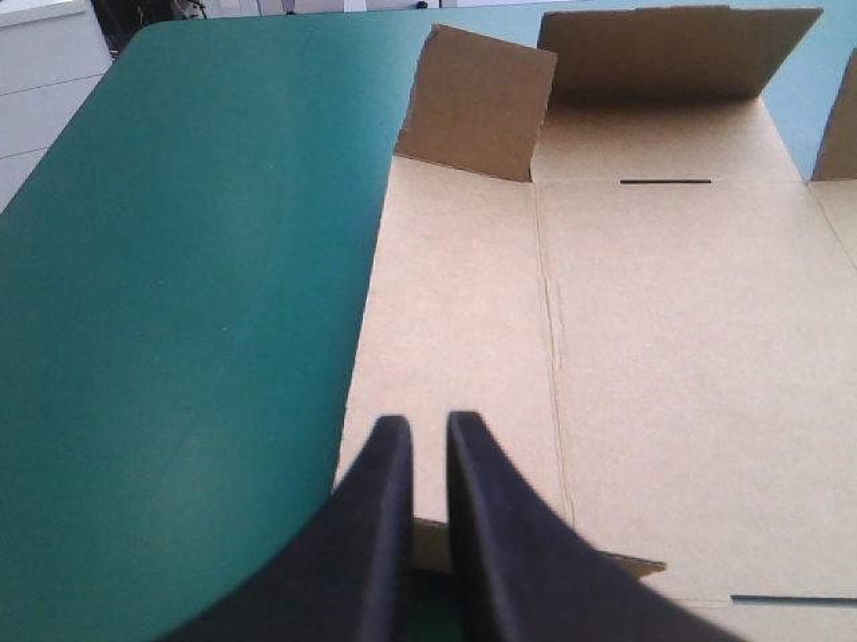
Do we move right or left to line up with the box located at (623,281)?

right

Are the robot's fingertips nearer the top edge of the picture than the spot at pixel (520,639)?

yes

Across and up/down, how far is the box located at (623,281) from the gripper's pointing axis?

11.6 cm right; 6.0 cm down

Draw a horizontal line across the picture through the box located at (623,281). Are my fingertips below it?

yes

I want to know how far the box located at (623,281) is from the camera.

~38.2 cm

